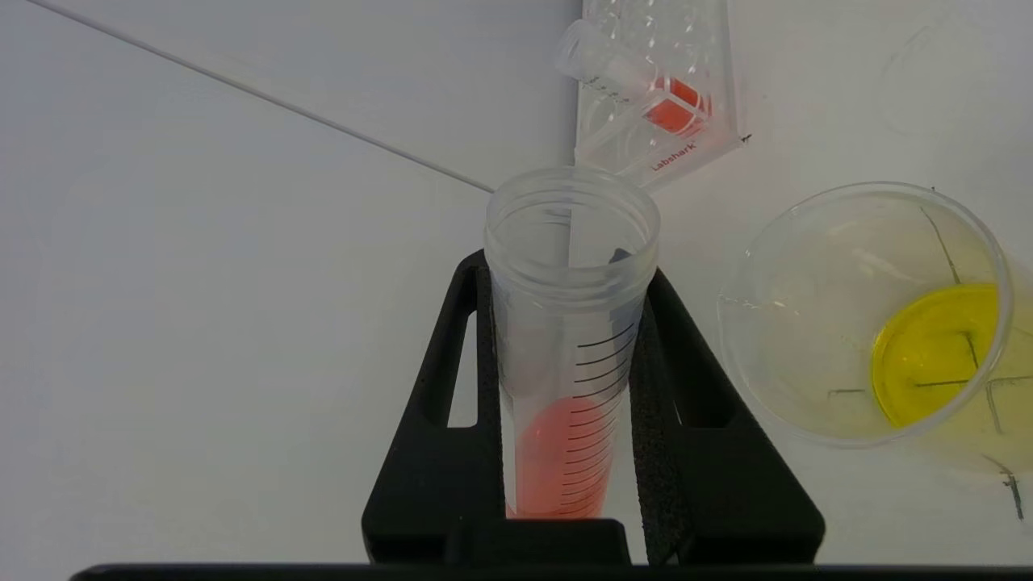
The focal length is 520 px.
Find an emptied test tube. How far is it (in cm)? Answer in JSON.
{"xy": [597, 59], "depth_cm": 31.7}
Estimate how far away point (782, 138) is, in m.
0.34
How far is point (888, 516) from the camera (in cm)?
25.0
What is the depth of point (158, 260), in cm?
31.5
